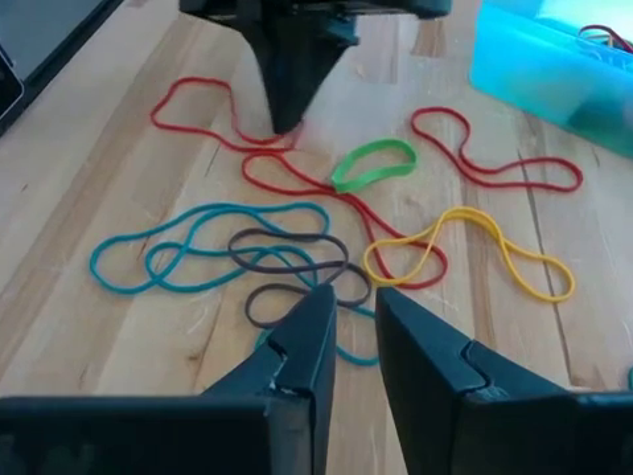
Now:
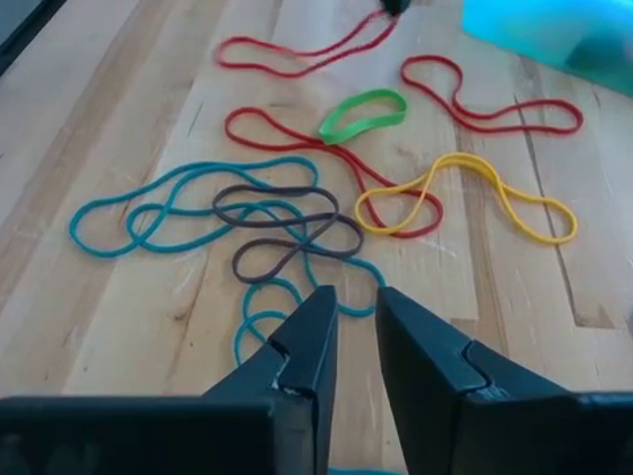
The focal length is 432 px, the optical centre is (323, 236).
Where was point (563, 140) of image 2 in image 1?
[563, 199]
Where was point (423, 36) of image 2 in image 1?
[433, 87]
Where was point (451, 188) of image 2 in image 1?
[456, 242]
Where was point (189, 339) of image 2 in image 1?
[201, 380]
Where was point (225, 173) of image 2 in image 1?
[240, 216]
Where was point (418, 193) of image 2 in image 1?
[424, 245]
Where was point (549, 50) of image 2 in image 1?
[552, 109]
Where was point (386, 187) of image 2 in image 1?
[394, 238]
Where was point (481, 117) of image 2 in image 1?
[487, 171]
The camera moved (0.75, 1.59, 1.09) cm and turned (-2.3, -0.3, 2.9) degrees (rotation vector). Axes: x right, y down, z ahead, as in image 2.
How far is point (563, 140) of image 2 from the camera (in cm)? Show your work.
Same point in image 1: (563, 199)
Lens distortion: small
With the camera's turn undone = (563, 199) rotated by (2.3, 0.3, -2.9) degrees = (564, 169)
Shift in y = 169 - 140 = 29 px
Pixels from centre = 169 - 236 = -67 px
Depth = (focal length * move down - pixels from centre * move ahead) / shift = (432 * 1.59 - (-67) * 1.09) / 29 = (686.88 - (-73.03)) / 29 = 759.91 / 29 = 26.2 cm
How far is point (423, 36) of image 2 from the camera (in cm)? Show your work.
Same point in image 1: (433, 87)
Lens distortion: small
With the camera's turn undone = (433, 87) rotated by (2.3, 0.3, -2.9) degrees = (429, 62)
Shift in y = 62 - 36 = 26 px
Pixels from centre = 62 - 236 = -174 px
Depth = (focal length * move down - pixels from centre * move ahead) / shift = (432 * 1.59 - (-174) * 1.09) / 26 = (686.88 - (-189.66)) / 26 = 876.54 / 26 = 33.7 cm
